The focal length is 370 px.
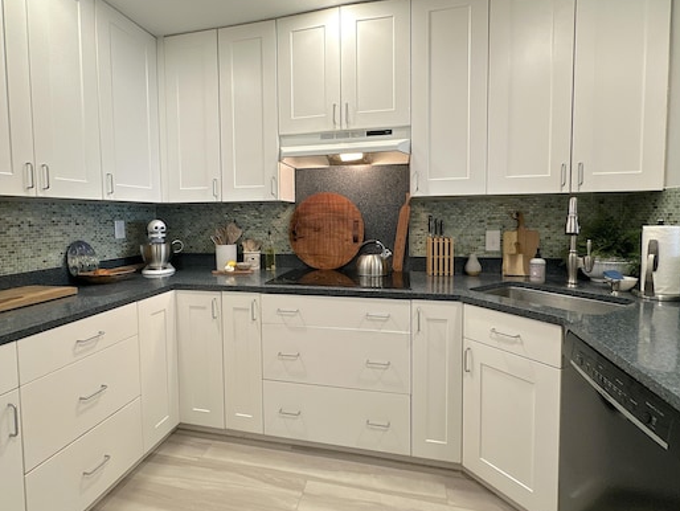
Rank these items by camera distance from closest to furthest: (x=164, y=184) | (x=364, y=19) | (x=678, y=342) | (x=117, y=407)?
(x=678, y=342) → (x=117, y=407) → (x=364, y=19) → (x=164, y=184)

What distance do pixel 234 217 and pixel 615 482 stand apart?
229 cm

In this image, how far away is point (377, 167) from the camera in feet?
7.82

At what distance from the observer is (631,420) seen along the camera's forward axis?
3.31 ft

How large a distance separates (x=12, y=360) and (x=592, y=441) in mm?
1851

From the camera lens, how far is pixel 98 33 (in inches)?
70.0

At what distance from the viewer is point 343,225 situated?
2398mm

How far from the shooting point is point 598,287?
6.12ft

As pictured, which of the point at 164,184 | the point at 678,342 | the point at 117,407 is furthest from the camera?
the point at 164,184

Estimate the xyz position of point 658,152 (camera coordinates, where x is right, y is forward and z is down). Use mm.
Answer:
(1463, 1791, -482)

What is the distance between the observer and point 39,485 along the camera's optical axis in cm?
129

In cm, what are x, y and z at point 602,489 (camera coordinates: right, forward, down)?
(76, 118, 67)

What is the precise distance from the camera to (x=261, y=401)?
203cm

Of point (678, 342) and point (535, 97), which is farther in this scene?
point (535, 97)

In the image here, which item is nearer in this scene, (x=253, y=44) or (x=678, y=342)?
(x=678, y=342)

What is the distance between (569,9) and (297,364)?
2188 mm

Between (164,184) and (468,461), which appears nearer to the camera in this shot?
(468,461)

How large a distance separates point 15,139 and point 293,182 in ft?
4.67

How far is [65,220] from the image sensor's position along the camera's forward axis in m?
1.99

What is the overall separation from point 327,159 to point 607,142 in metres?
1.40

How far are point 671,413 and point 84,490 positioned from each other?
194 cm

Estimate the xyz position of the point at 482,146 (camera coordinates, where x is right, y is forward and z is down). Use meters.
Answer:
(0.73, 1.95, -0.57)

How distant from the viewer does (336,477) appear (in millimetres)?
1864
